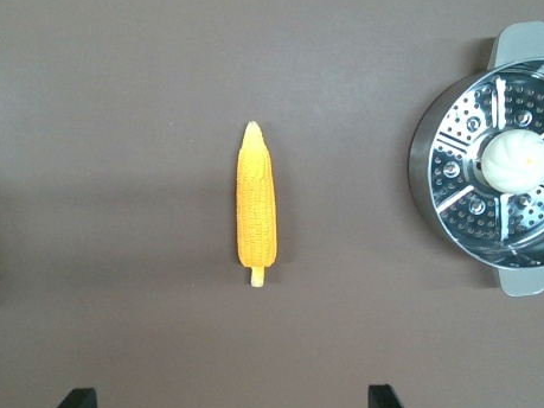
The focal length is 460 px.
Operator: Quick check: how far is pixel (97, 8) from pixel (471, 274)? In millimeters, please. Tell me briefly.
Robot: The 3D distance between pixel (97, 8) and pixel (471, 274) comes to 583 mm.
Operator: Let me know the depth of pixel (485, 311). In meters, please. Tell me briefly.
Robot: The depth of pixel (485, 311) is 0.62 m.
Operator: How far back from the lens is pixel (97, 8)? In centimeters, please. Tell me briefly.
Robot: Measured from the camera, pixel (97, 8) is 56 cm away.
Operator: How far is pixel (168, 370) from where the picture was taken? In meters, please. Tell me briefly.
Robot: The depth of pixel (168, 370) is 0.63 m.
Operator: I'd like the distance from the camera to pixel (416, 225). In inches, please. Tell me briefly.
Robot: From the lens, pixel (416, 225) is about 24 in away.
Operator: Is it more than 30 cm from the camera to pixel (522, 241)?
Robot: Yep
